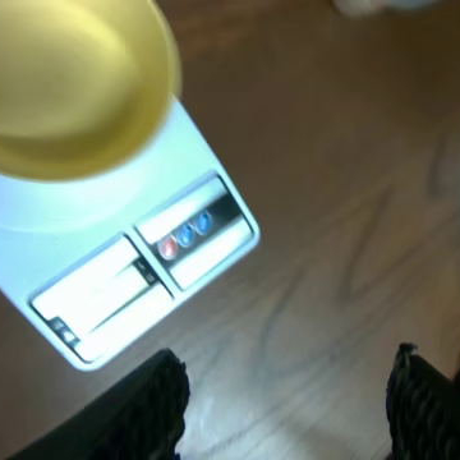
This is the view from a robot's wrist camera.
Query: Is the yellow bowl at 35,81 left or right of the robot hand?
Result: Left
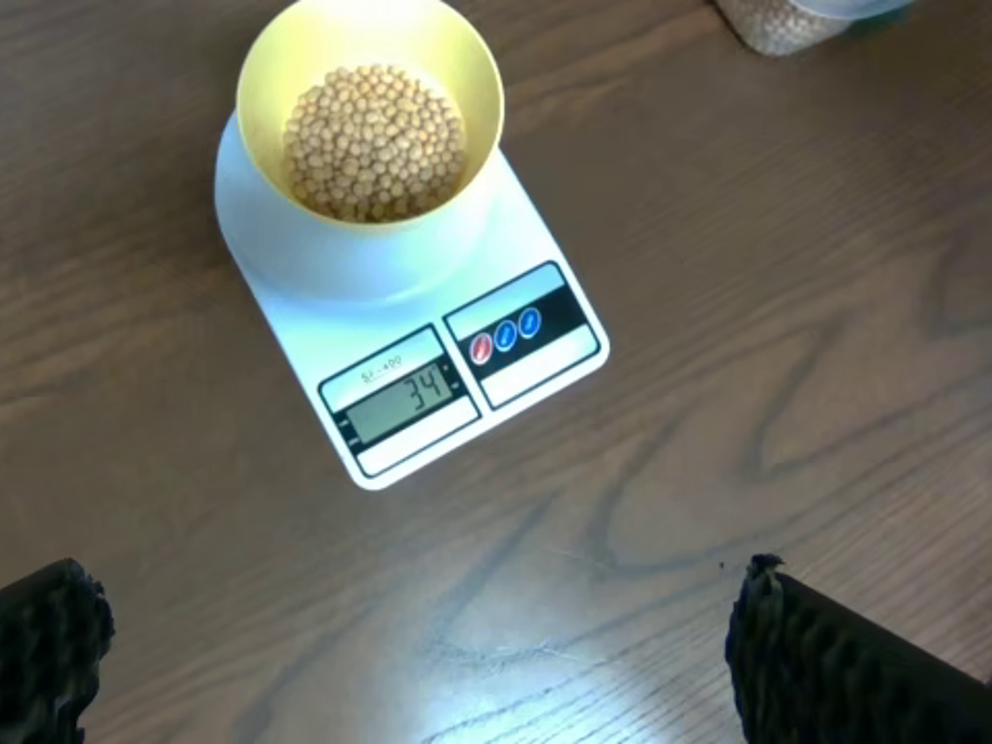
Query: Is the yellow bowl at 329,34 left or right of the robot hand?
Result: Left
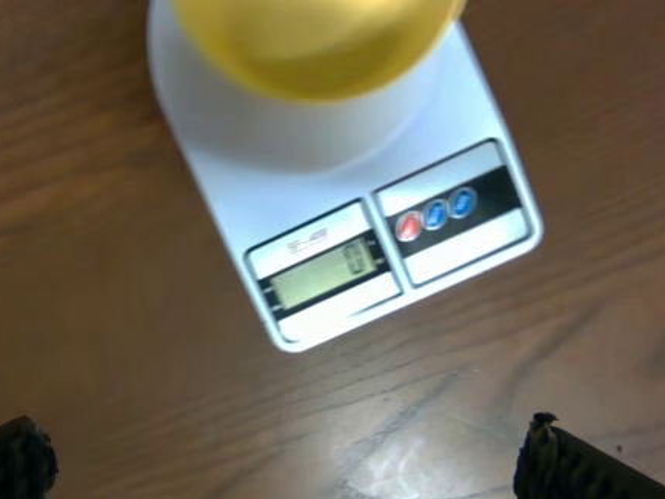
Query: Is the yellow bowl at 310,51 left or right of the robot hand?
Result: Right
